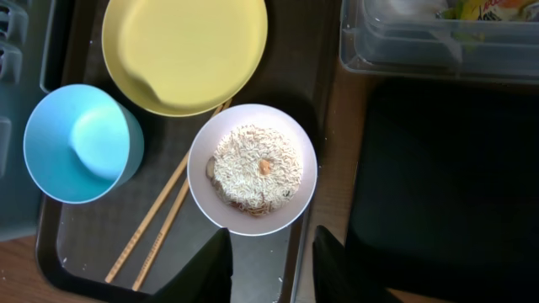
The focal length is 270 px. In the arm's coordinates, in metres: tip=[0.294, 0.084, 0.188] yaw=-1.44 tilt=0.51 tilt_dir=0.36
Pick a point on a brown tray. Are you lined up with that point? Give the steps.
Brown tray: pixel (87, 231)
Where the gripper would land: (290, 197)
Offset right in the image ≈ -0.240 m
Offset up in the image ≈ -0.047 m
Image right, in the arm's axes = (cos(yaw), sin(yaw)) = (cos(-1.44), sin(-1.44)) = (0.130, -0.991)
Image up, in the arm's axes = (-sin(yaw), cos(yaw)) = (0.991, 0.130)
Move = offset right × image right + offset up × image up = -0.240 × (0.130, -0.991) + (-0.047) × (0.991, 0.130) = (-0.078, 0.232) m
Goal = tip + move = (0.294, 0.084) + (-0.078, 0.232) = (0.216, 0.316) m
Distance to move = √((-0.078)² + 0.232²) = 0.245 m
Lined up (within 0.02 m)? 0.245 ≥ 0.02, so no
